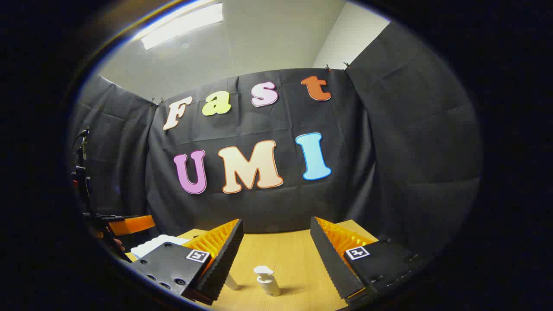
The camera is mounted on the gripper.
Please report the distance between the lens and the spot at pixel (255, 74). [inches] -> 39.2 in.
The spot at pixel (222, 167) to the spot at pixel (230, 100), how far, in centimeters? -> 57.9 cm.
